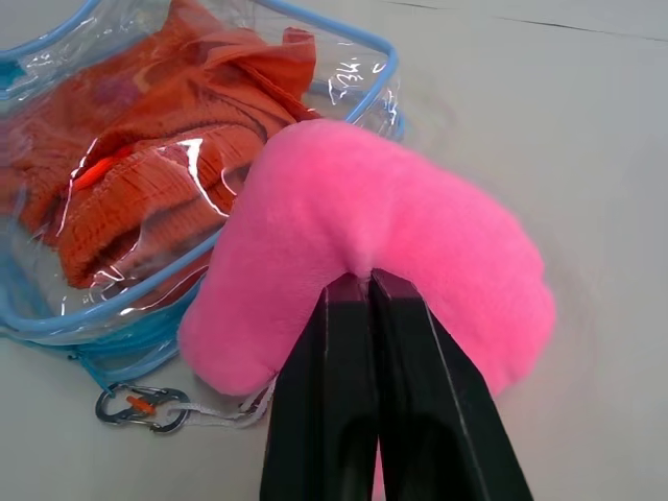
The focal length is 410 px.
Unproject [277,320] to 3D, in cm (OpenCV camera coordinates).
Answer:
(-1.3, 1.8, 10.4)

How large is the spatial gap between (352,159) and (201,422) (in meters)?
0.094

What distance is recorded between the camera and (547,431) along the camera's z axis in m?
0.109

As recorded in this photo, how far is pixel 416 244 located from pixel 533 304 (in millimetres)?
35

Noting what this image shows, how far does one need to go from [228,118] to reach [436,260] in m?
0.110

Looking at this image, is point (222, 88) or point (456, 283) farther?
point (222, 88)

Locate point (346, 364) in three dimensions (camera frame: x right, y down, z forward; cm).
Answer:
(0.3, 1.7, 6.2)

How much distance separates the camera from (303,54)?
7.32 inches

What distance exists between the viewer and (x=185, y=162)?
0.149m

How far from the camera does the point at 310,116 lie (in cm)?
18.5

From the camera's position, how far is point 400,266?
0.097 meters

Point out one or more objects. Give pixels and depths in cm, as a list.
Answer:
- plush (418, 230): 9.8 cm
- small clip (141, 406): 13.7 cm

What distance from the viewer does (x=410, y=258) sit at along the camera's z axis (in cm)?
9.7

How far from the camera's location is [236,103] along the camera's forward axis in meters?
0.172

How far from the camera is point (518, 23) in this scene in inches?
9.99

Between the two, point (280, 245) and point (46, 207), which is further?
point (46, 207)

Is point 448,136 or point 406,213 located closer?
point 406,213

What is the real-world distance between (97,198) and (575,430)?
16.5 centimetres
